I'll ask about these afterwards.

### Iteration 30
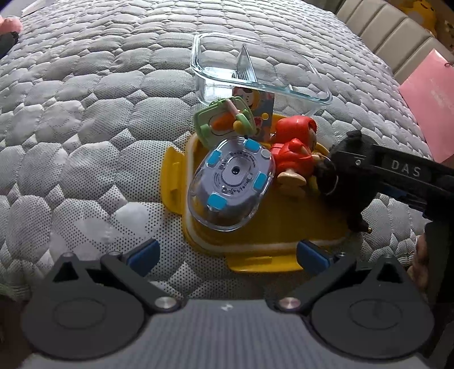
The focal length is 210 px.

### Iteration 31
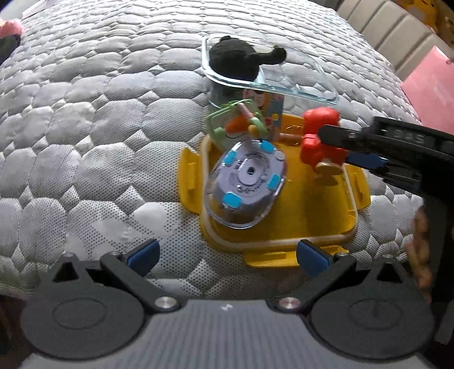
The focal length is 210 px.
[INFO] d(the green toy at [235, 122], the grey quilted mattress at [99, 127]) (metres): 0.159
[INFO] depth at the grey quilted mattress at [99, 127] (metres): 0.208

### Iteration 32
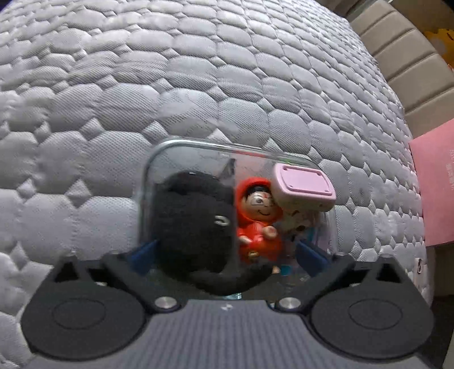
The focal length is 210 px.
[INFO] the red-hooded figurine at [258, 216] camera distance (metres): 0.173
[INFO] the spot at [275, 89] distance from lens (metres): 0.294
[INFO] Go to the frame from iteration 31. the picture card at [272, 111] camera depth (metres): 0.226
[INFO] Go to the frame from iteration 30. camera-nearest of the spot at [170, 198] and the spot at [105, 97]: spot at [170, 198]
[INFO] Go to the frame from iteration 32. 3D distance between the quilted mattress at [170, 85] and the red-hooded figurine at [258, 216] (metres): 0.191
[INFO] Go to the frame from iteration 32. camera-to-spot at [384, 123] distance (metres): 0.413
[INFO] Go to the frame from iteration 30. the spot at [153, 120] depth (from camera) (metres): 0.216
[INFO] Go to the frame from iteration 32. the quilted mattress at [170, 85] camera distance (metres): 0.235
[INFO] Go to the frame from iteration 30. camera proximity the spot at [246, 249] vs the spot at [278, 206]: spot at [246, 249]
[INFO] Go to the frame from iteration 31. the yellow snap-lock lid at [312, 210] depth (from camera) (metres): 0.214
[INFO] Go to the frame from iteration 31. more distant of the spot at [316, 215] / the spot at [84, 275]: spot at [316, 215]
